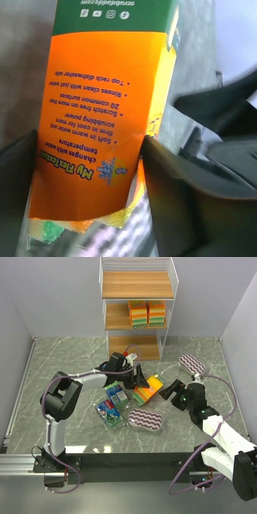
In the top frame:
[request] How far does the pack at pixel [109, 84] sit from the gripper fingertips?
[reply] 0.044 meters
